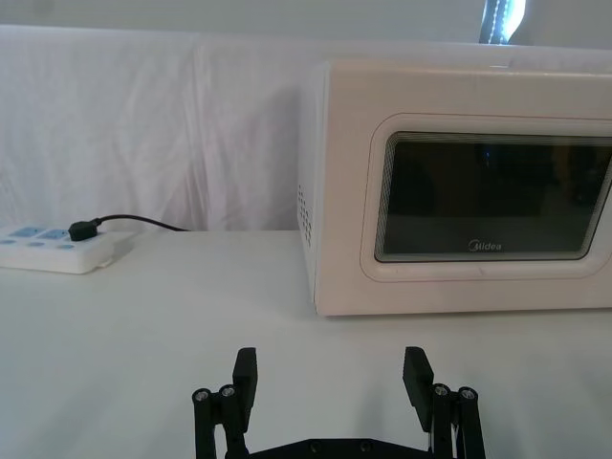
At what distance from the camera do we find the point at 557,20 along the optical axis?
2.797 feet

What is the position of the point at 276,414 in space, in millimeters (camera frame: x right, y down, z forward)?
(-24, 139, 284)

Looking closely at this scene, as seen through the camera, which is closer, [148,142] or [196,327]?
[196,327]

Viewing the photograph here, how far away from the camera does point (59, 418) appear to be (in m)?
0.276

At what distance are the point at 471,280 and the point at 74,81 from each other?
2.083 ft

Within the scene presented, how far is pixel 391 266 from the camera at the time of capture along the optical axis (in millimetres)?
368

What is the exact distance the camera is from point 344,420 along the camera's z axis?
280 millimetres

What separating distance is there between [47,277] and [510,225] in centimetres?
53.9

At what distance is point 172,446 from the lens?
0.844 ft

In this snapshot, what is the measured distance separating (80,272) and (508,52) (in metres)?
0.748

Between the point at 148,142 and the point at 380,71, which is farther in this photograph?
the point at 148,142

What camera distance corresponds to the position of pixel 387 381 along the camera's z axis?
12.56 inches

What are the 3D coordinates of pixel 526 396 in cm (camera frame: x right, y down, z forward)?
(17.6, 13.6, 30.5)

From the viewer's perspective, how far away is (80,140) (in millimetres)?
616

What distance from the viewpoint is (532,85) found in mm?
312

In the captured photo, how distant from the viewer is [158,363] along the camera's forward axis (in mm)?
333

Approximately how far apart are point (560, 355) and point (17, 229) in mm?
688

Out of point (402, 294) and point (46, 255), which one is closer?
point (402, 294)

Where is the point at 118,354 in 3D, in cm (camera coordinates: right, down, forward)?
(-17.4, 11.4, 34.2)

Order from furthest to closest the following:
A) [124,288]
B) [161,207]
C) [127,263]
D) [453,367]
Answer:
1. [161,207]
2. [127,263]
3. [124,288]
4. [453,367]

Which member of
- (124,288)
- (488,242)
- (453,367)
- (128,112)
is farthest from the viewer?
(128,112)

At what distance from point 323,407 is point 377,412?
0.041 meters

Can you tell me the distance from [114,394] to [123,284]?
0.188m
